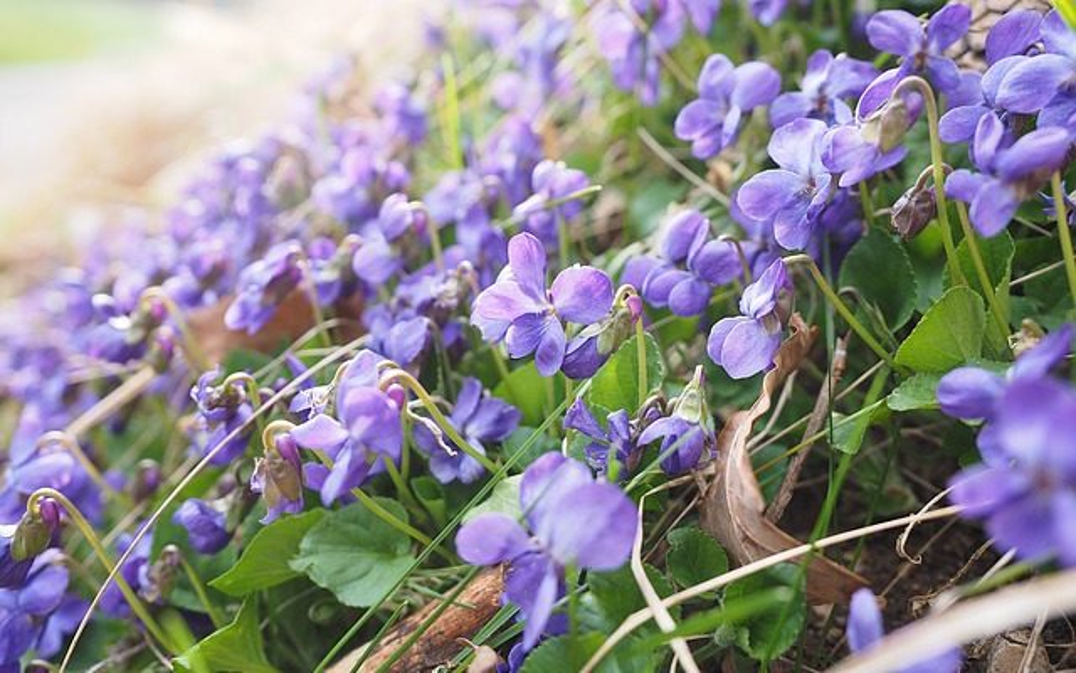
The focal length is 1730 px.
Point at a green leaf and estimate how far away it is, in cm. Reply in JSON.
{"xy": [355, 554], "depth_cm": 25.3}
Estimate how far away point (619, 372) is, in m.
0.245
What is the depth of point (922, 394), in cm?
22.8
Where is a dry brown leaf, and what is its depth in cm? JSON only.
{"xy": [747, 498], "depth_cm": 22.6}
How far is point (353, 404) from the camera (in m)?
0.222
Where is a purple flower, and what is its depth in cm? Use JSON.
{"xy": [552, 535], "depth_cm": 20.4}
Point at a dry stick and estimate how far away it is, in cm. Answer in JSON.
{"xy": [809, 433], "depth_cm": 24.6}
